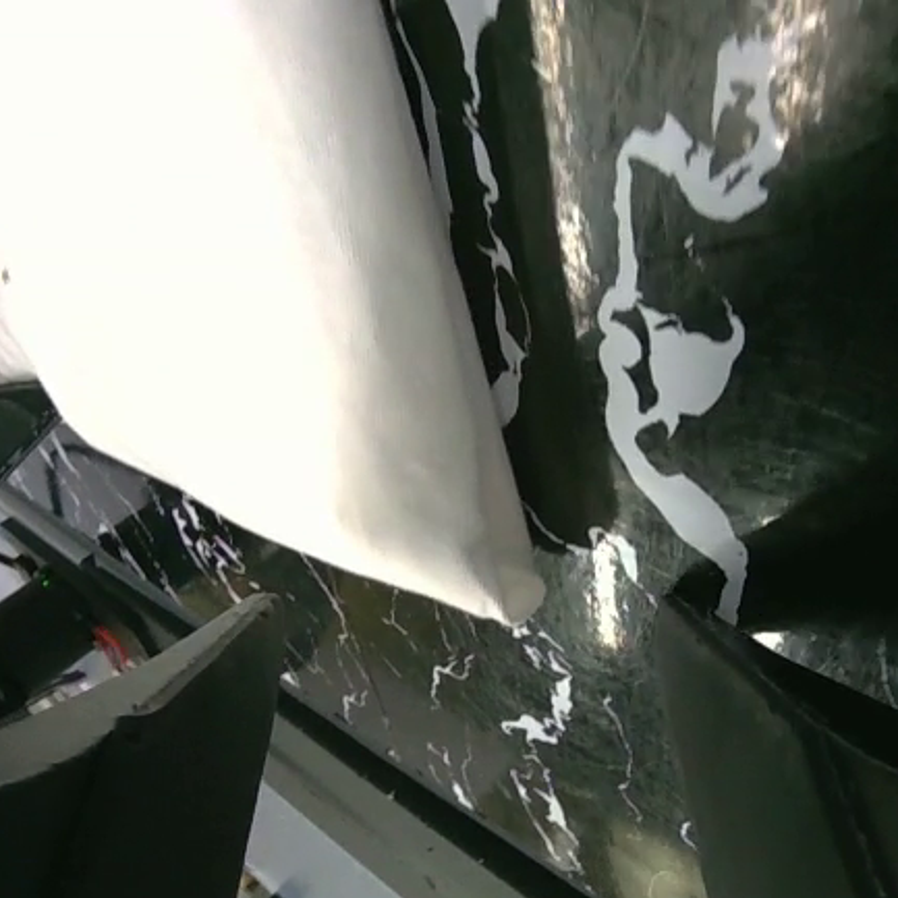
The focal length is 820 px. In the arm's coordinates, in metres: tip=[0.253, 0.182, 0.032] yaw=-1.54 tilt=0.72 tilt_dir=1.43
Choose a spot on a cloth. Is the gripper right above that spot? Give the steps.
Cloth: pixel (305, 372)
Going straight down, the gripper lands at: (498, 584)
Offset right in the picture ≈ -0.044 m
Offset up in the picture ≈ 0.030 m
Picture right, in the arm's axes = (cos(yaw), sin(yaw)) = (cos(-1.54), sin(-1.54)) = (0.031, -1.000)
Picture up, in the arm's axes = (-sin(yaw), cos(yaw)) = (1.000, 0.031)
Move = offset right · picture right + offset up · picture up = -0.044 · (0.031, -1.000) + 0.030 · (1.000, 0.031) = (0.029, 0.045) m
Goal = tip + move = (0.253, 0.182) + (0.029, 0.045) = (0.282, 0.227) m
Length of the move = √(0.029² + 0.045²) = 0.054 m
Lined up (within 0.02 m)? 0.054 ≥ 0.02, so no
